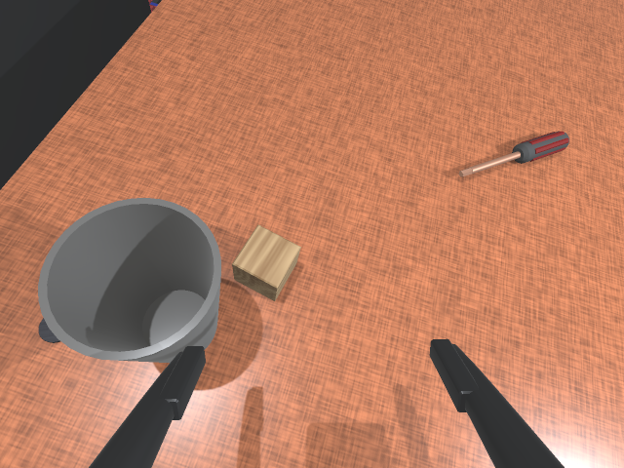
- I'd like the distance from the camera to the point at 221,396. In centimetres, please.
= 21.8
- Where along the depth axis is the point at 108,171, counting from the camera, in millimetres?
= 272
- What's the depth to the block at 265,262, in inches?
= 8.9
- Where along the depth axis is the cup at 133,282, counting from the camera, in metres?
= 0.203
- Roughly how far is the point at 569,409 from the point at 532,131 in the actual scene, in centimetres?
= 24.3
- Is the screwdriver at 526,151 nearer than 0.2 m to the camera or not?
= No
